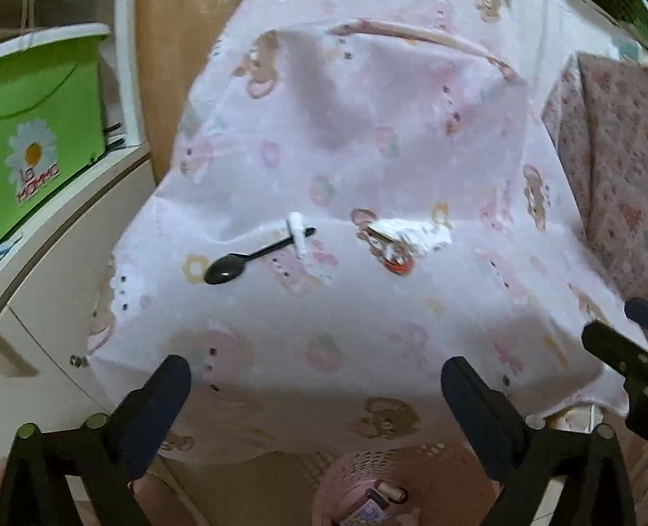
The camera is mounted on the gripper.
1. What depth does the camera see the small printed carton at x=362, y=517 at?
36.8 centimetres
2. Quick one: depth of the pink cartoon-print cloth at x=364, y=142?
27.4 centimetres
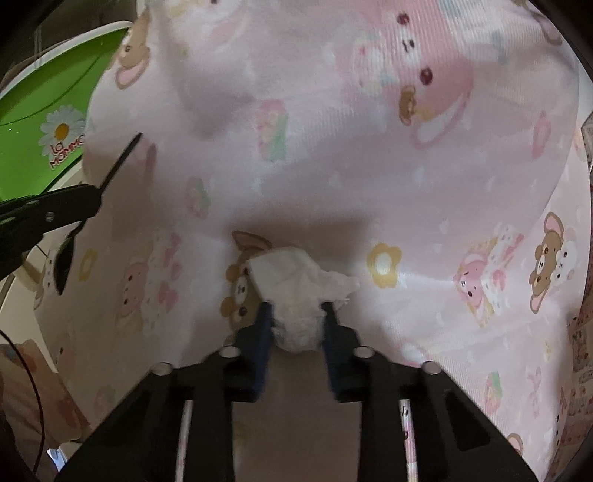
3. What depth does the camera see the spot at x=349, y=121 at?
8.5 centimetres
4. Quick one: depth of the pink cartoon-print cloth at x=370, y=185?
10.7 centimetres
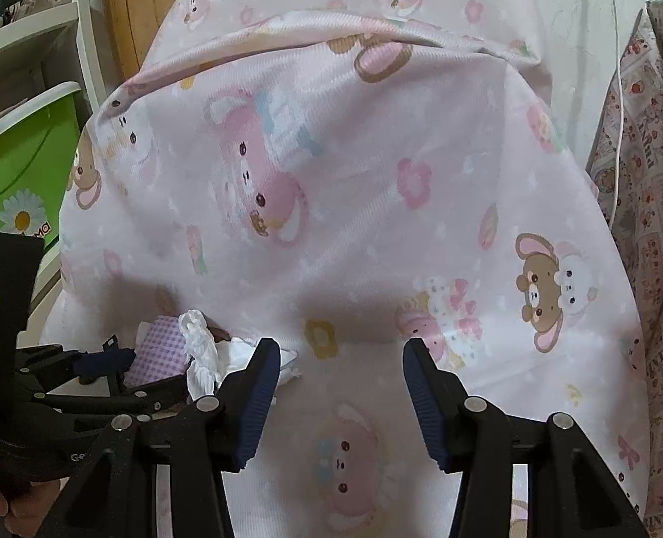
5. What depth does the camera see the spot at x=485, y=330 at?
21.0 centimetres
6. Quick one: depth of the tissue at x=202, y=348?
19.1 centimetres
